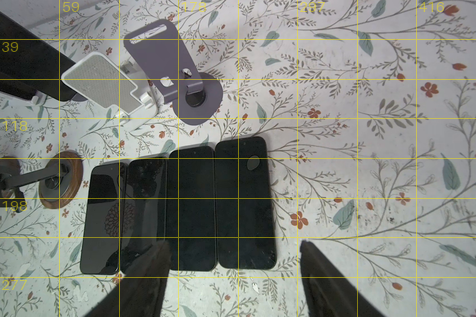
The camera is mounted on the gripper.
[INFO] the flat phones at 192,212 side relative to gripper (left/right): left
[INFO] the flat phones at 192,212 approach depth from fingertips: 12.4cm
